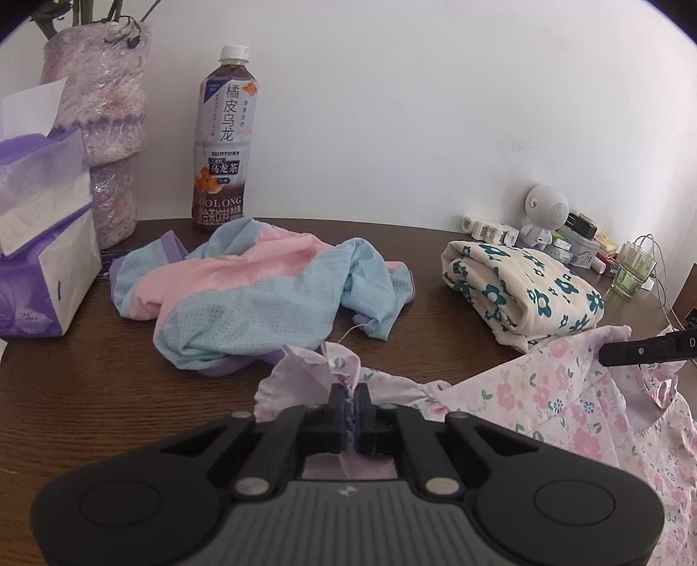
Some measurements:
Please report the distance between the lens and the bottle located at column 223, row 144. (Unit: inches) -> 10.8 inches.
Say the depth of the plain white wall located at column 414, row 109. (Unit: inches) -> 14.5 inches.
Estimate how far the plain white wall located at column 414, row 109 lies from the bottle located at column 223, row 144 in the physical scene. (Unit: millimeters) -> 257 millimeters.
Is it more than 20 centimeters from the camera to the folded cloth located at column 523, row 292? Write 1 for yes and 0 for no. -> 1
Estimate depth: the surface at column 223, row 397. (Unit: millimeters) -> 171 millimeters.
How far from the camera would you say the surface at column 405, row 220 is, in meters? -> 0.475 meters.
